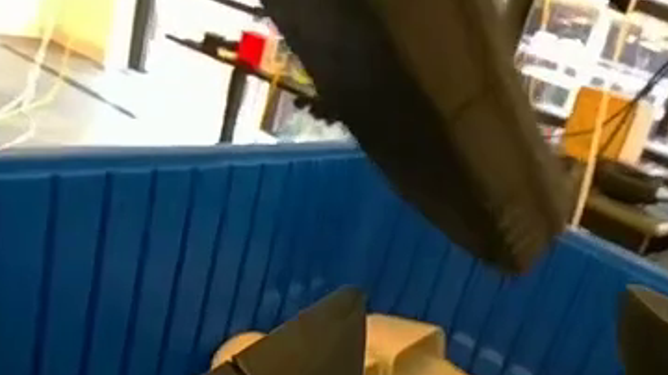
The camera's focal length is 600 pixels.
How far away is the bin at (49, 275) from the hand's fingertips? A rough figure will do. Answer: 13 in
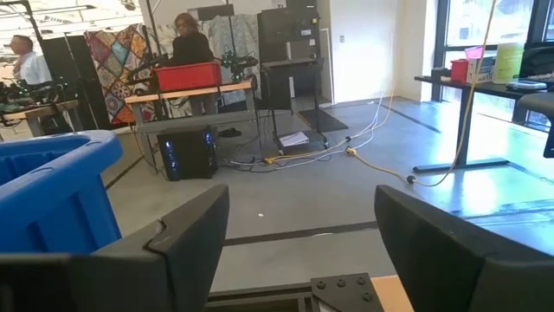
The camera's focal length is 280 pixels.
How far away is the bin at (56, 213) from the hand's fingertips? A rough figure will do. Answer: 6 in
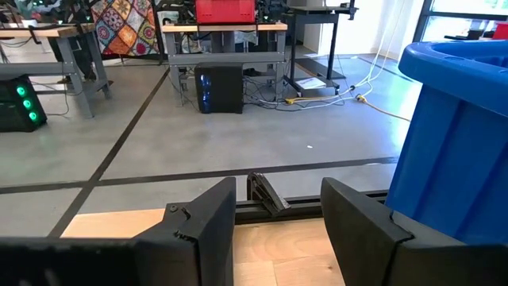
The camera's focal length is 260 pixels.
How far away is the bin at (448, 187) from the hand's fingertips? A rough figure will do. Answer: 5 in
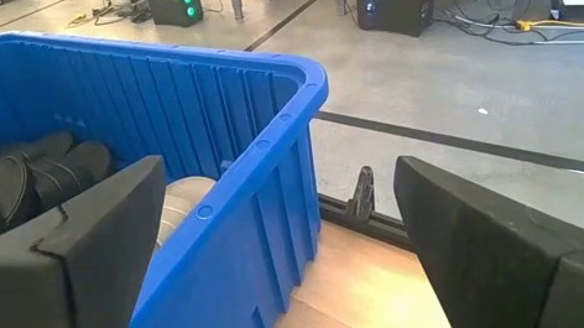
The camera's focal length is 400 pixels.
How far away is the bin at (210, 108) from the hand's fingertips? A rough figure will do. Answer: 13 in
